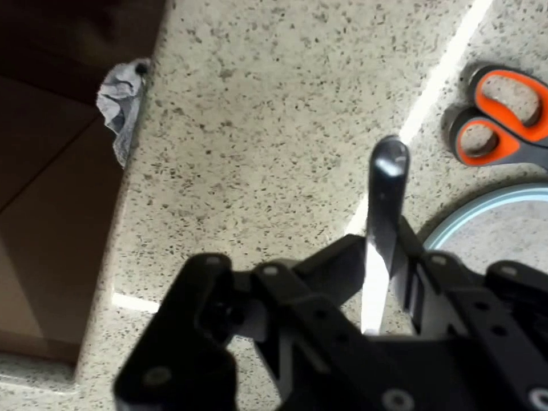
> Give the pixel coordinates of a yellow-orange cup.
not in this picture
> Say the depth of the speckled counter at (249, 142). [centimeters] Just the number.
30.7
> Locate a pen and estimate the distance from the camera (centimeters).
not in the image
